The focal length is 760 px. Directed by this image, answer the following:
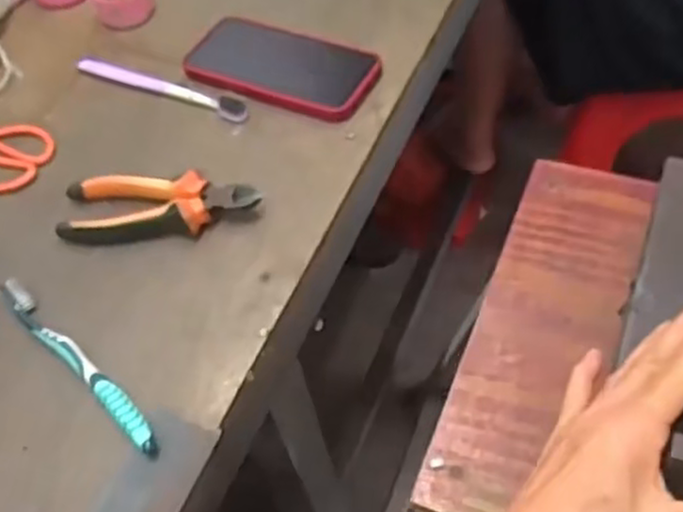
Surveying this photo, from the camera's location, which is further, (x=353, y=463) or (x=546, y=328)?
(x=353, y=463)

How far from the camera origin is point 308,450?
0.676 meters

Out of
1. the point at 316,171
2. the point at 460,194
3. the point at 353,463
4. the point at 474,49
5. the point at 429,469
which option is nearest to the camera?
the point at 429,469

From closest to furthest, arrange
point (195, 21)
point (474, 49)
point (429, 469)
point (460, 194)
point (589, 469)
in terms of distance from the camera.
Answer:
1. point (589, 469)
2. point (429, 469)
3. point (195, 21)
4. point (474, 49)
5. point (460, 194)

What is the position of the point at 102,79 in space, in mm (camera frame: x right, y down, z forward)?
(-213, -157, 672)

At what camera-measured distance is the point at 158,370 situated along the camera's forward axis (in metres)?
0.504

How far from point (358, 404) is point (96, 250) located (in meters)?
0.646

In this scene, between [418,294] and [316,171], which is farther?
[418,294]

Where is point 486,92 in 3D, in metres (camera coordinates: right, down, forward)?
(0.232, -0.260, 1.208)

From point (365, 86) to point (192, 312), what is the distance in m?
0.239

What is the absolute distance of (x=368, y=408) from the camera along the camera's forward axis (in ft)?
3.651

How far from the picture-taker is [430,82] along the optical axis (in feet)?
2.254

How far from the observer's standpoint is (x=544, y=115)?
1351 mm

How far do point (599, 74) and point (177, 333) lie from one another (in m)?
0.724

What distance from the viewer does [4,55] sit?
27.31 inches

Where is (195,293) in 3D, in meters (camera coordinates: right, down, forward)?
(-0.104, 0.026, 0.536)

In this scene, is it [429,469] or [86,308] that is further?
[86,308]

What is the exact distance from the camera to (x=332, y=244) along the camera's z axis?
569 mm

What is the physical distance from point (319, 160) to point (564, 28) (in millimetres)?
551

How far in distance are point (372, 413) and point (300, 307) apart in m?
0.586

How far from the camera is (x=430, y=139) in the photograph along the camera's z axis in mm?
1261

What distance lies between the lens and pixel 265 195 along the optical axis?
0.579m

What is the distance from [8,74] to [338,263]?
358 millimetres
